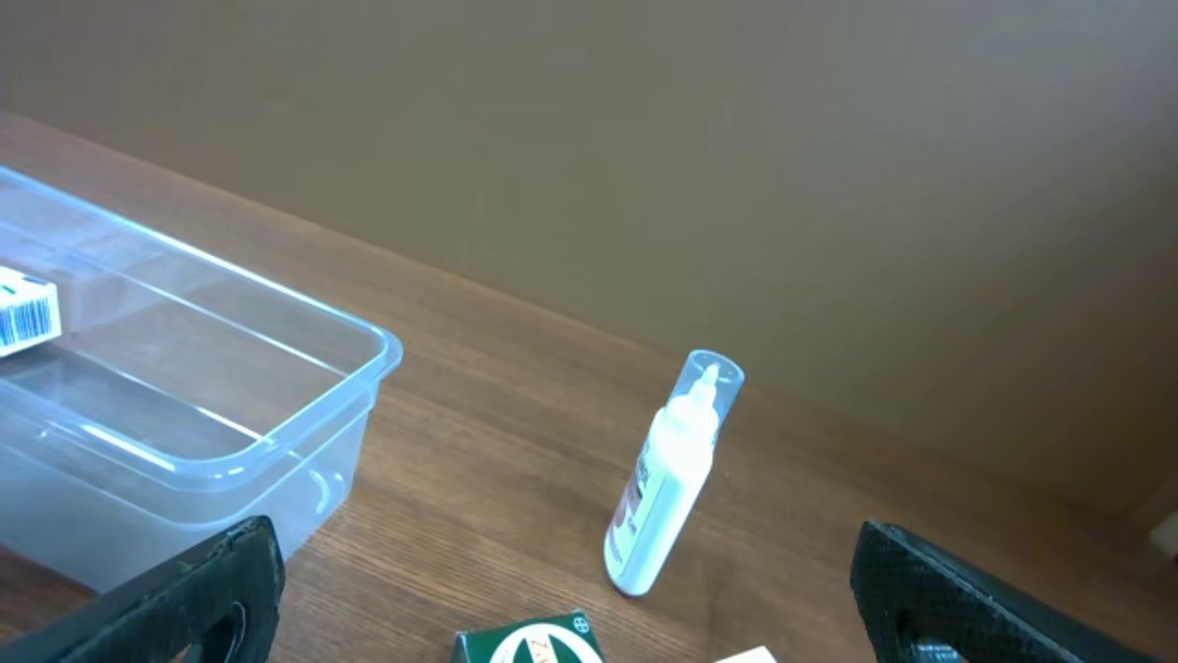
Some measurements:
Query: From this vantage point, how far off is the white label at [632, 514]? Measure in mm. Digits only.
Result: 323
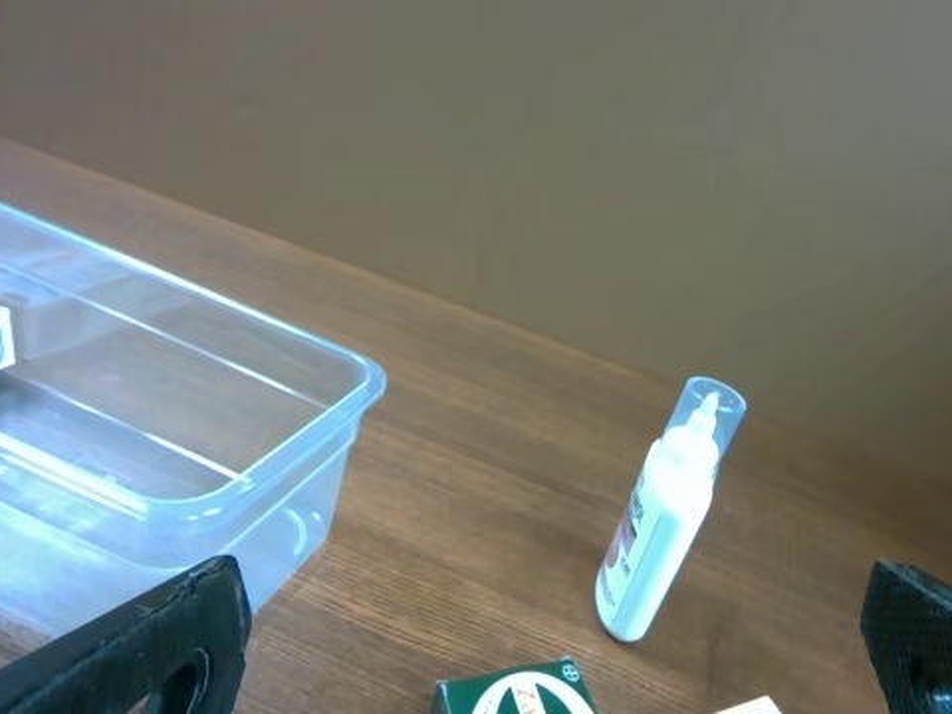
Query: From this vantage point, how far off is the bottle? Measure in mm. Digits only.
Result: 297
